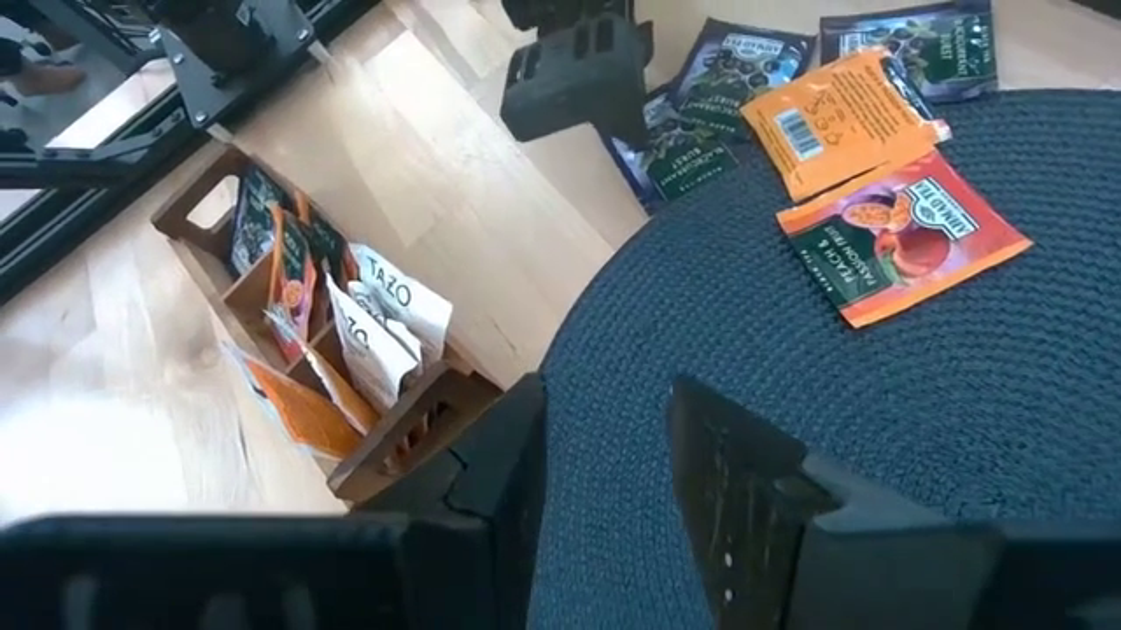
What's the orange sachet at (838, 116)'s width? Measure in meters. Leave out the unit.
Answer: 0.075
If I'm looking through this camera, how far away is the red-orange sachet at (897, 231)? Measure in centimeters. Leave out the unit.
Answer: 24.8
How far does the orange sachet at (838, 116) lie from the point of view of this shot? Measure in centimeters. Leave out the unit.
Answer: 27.8
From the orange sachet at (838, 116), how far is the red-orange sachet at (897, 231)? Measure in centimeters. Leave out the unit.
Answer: 6.9
